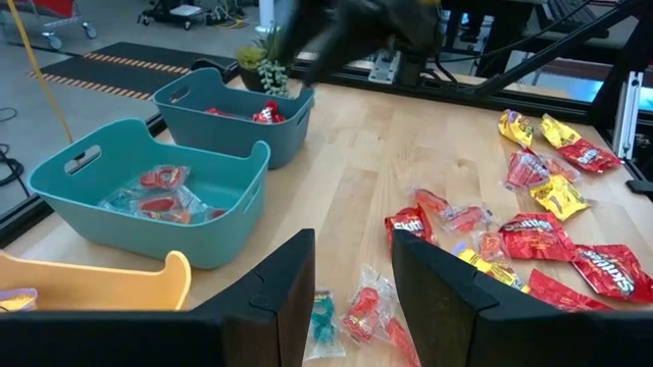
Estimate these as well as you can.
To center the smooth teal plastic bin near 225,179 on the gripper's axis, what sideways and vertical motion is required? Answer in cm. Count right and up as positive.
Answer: -13.7, -7.5
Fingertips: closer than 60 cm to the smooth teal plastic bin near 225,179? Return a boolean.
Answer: true
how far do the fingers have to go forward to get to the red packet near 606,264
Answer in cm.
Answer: 19.8
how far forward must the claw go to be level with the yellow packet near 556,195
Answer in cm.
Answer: 29.5
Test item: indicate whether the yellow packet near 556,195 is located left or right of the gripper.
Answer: right
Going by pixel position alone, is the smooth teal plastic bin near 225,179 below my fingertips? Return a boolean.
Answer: false
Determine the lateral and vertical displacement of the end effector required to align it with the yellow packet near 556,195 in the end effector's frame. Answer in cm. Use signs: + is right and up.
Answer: 28.0, -9.8
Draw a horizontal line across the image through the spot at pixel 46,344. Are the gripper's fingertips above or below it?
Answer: above
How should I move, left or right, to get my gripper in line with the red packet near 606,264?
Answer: right
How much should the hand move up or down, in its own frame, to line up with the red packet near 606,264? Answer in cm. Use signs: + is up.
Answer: -13.8
